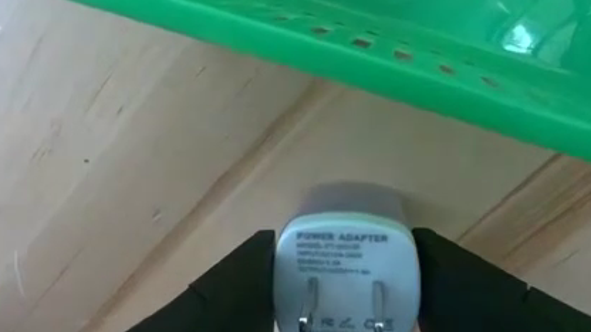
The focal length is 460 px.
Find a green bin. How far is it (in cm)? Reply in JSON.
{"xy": [544, 20], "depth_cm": 10.3}
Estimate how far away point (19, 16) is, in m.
0.126
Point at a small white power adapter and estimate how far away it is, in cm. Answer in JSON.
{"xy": [345, 254], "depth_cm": 8.8}
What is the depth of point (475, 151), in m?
0.113
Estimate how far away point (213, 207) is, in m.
0.128
